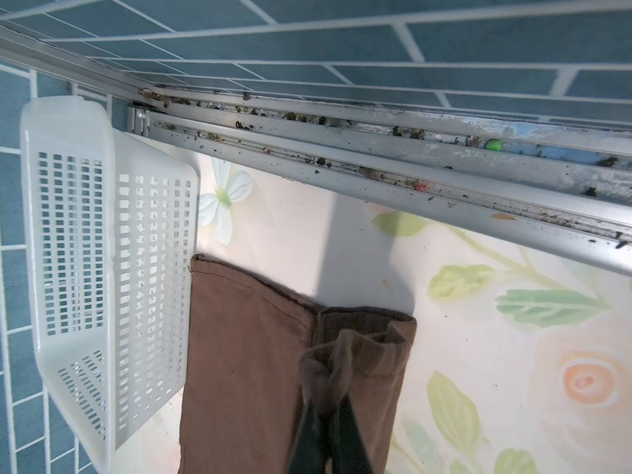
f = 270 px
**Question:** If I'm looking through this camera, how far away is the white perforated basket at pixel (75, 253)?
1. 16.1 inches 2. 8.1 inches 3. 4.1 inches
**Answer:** 1.

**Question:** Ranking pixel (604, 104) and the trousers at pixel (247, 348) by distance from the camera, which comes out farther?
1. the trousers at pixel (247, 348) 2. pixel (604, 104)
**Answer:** 1.

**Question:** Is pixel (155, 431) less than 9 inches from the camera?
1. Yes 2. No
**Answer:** 2.

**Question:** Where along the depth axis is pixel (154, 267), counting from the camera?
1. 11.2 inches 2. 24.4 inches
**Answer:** 1.

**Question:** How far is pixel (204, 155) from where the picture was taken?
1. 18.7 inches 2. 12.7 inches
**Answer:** 2.

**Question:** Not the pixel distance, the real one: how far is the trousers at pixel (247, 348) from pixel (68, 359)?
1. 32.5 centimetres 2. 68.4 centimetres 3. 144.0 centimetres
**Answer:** 1.

